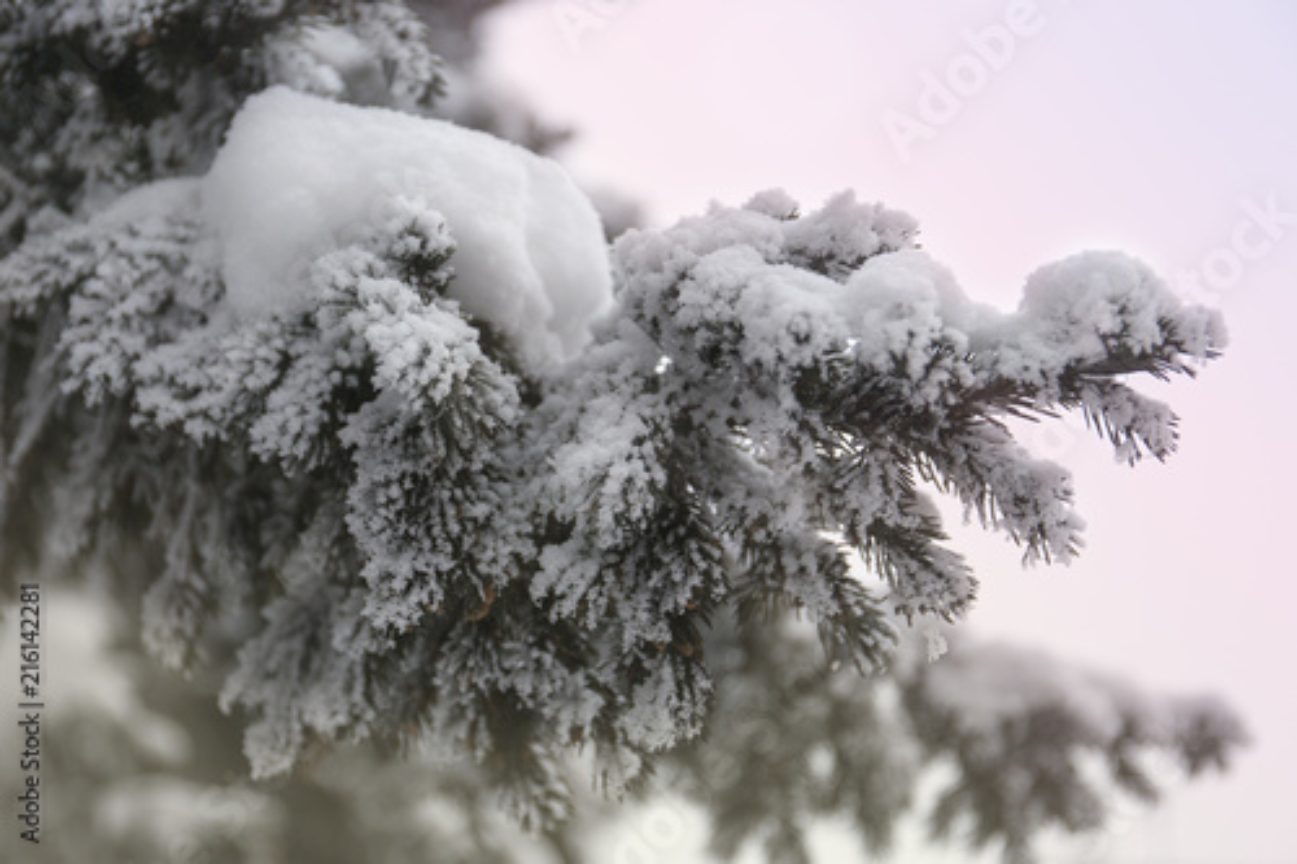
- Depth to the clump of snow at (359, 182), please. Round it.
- 45 centimetres
